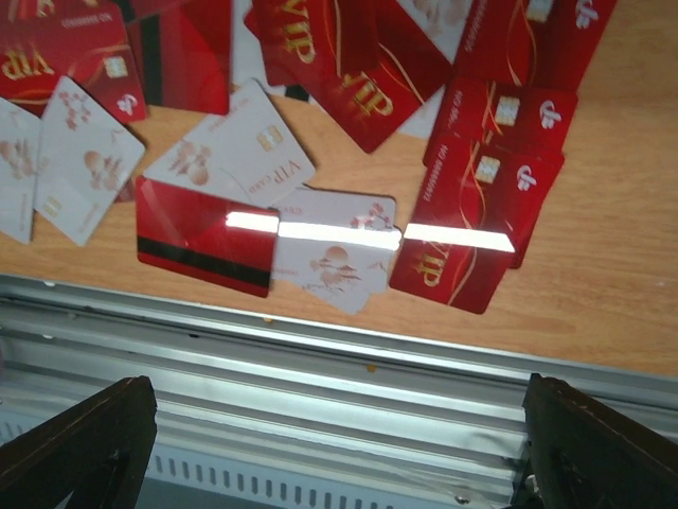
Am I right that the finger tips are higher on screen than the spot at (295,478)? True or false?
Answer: True.
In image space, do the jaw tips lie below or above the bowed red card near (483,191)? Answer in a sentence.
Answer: In the frame, the jaw tips are below the bowed red card near (483,191).
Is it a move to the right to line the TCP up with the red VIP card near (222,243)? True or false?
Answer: false
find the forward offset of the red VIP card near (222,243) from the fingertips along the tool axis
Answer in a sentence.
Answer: It's 0.142 m.
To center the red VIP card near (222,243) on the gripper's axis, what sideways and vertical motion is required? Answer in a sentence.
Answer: You'd move 0.066 m to the left and 0.026 m down.
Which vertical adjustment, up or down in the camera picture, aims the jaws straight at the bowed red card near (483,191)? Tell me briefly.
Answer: Should be up.
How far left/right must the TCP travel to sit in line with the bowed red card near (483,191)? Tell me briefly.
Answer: Looks like 0.069 m to the right.
